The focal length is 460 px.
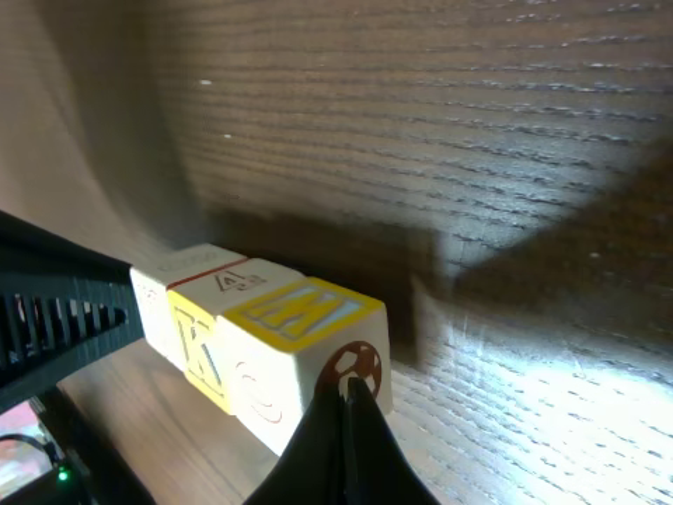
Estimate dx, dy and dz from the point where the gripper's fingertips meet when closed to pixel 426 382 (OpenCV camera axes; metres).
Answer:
(0.025, -0.001, 0.024)

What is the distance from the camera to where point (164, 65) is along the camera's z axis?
0.156 m

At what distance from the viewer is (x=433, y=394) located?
4.66 inches

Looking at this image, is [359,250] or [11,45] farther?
[11,45]

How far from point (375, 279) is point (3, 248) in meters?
0.118

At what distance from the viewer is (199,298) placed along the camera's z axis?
0.123 meters

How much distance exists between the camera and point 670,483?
0.276 ft

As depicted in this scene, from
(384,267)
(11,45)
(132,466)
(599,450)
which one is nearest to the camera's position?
(599,450)

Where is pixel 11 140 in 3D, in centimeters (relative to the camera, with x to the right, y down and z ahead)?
(-23.3, -8.0, 32.1)

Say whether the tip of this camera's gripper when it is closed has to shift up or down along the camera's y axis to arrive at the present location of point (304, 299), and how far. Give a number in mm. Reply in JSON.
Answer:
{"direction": "up", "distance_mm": 23}

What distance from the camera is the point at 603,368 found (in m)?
0.086

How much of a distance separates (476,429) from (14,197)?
0.408 metres

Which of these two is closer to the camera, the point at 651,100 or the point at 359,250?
the point at 651,100

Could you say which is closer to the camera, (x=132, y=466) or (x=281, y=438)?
(x=281, y=438)

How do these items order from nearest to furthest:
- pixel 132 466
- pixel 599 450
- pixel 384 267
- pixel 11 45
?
pixel 599 450 < pixel 384 267 < pixel 11 45 < pixel 132 466

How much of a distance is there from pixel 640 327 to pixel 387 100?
0.216 feet

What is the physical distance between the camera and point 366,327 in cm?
10.4

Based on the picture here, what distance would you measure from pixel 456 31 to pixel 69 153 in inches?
9.35

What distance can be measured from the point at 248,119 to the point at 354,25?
4.7 centimetres

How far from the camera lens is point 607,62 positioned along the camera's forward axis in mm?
70

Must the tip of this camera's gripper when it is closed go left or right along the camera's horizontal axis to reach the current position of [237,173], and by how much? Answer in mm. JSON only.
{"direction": "left", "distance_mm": 31}

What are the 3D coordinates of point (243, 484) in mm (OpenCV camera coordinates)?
(-47, 118, 230)

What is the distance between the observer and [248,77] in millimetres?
128

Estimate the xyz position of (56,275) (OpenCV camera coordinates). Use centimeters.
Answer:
(-9.0, 0.7, 14.4)

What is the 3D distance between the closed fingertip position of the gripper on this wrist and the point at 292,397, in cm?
0.9

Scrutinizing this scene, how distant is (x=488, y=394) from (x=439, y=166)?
0.178ft

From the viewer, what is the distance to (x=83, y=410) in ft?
1.488
